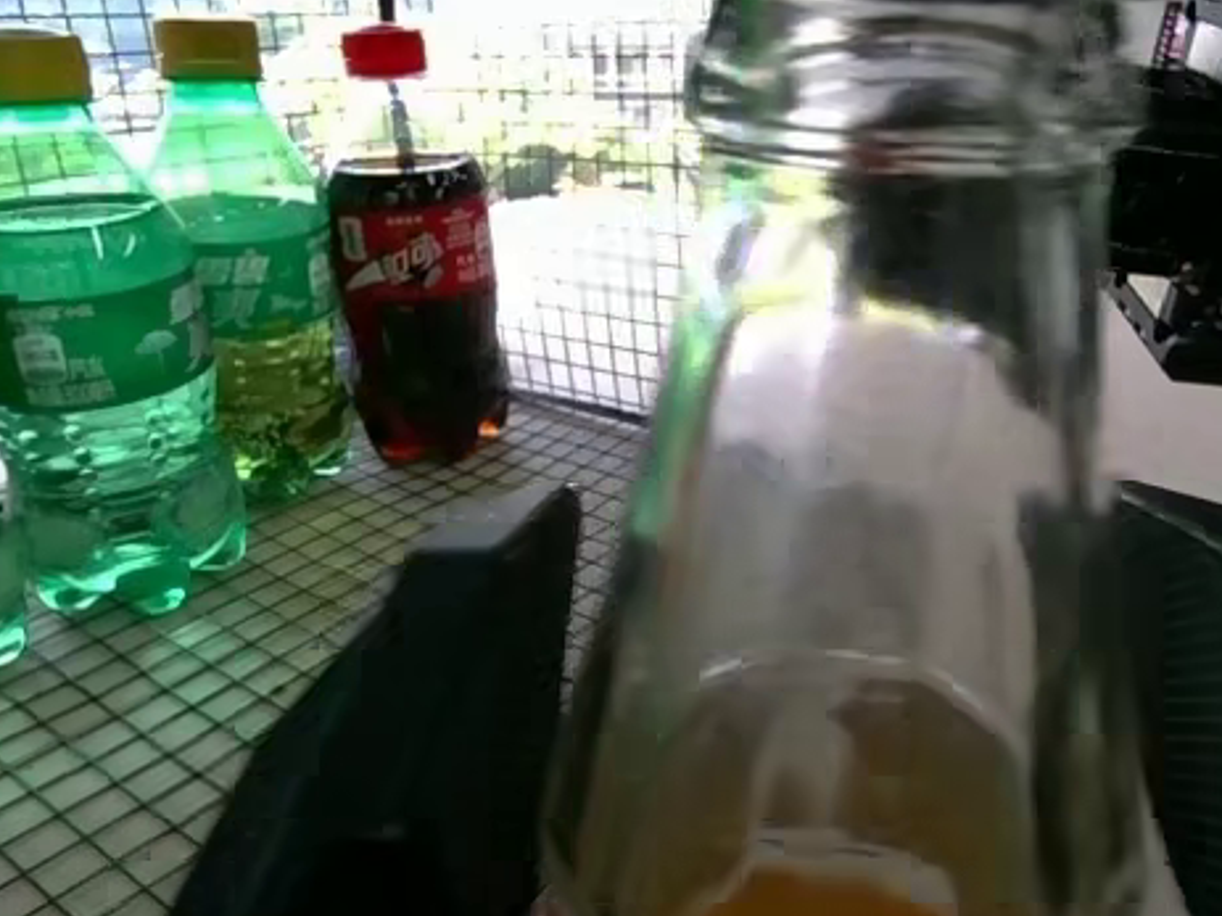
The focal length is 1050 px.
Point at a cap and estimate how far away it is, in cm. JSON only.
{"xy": [6, 62], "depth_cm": 26.1}
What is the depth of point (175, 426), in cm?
29.8
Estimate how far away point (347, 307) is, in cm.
38.7
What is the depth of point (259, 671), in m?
0.29
